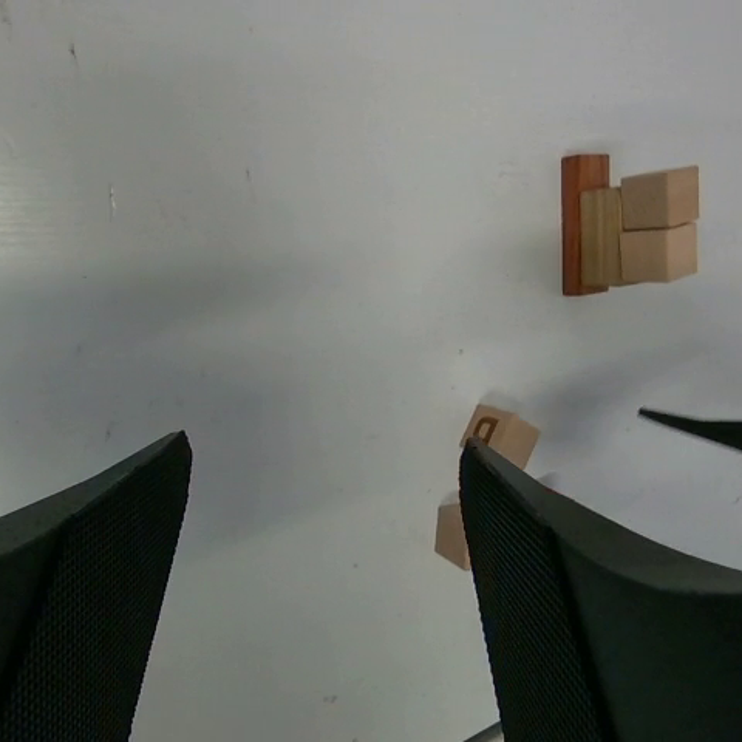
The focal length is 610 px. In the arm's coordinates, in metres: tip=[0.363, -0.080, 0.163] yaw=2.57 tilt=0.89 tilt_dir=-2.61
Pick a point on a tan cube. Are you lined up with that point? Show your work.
Tan cube: at (660, 200)
Going straight down, the gripper lands at: (173, 376)
Gap right in the picture ≈ 0.251 m
Gap up in the picture ≈ 0.094 m
Picture right, in the arm's axes = (cos(yaw), sin(yaw)) = (cos(2.57), sin(2.57)) = (-0.841, 0.541)
Picture up, in the arm's axes = (-sin(yaw), cos(yaw)) = (-0.541, -0.841)
Move = gap right · picture right + gap up · picture up = 0.251 · (-0.841, 0.541) + 0.094 · (-0.541, -0.841) = (-0.262, 0.057) m
Goal = tip + move = (0.363, -0.080) + (-0.262, 0.057) = (0.101, -0.023) m
Distance to move = √((-0.262)² + 0.057²) = 0.268 m
Lined up (within 0.02 m)? 0.268 ≥ 0.02, so no
